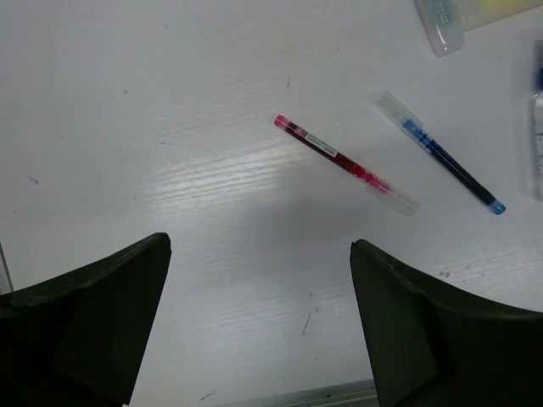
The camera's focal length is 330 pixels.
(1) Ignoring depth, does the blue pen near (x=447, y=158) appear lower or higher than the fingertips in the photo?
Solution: Higher.
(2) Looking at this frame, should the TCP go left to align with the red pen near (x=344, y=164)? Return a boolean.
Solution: False
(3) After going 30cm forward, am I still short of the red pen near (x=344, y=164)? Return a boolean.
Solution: False
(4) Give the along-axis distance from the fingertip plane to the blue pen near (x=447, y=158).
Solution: 12.6cm.
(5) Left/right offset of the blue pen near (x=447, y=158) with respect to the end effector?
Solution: Right 15.2cm.
